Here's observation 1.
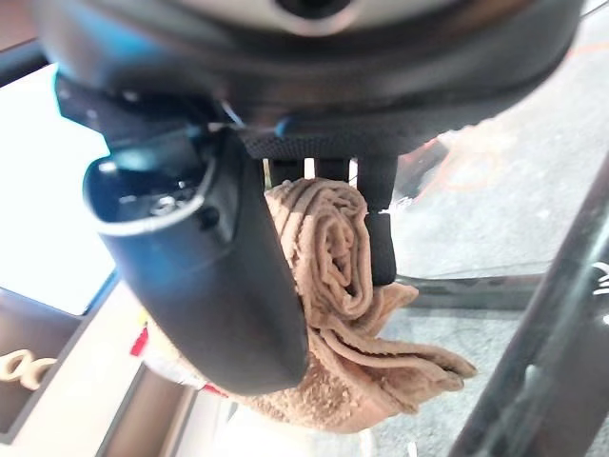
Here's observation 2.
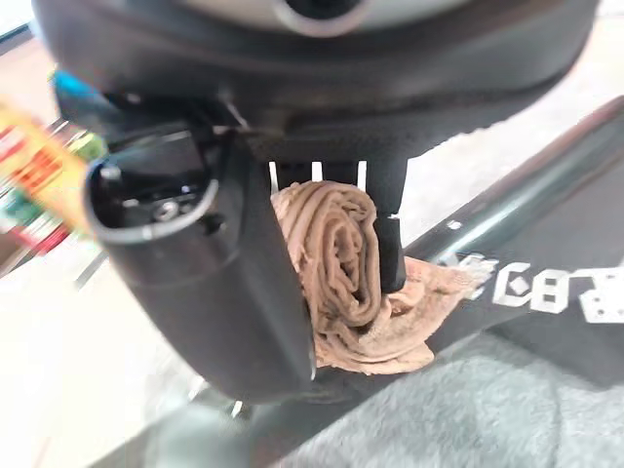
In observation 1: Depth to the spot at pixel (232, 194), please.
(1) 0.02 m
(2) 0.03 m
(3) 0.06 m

3

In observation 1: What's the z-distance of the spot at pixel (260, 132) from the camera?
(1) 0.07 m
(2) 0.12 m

1

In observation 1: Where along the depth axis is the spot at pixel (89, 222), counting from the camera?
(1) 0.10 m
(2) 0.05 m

2

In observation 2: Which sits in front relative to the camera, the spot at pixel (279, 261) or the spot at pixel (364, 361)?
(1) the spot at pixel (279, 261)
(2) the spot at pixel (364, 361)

1

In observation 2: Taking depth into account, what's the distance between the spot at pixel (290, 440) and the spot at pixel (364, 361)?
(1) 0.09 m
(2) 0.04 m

1

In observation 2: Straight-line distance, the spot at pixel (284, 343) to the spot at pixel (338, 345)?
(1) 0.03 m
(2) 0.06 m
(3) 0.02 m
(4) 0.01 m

1

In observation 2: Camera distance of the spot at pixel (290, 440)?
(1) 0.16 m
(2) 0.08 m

1

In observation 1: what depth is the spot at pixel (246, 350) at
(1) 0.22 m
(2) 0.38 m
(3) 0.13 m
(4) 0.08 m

4

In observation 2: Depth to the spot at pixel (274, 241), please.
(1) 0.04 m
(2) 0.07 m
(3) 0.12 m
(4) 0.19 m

2

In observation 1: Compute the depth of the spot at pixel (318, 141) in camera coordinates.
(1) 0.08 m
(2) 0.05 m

1

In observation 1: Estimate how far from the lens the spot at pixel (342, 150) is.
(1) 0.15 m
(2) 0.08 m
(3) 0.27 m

2

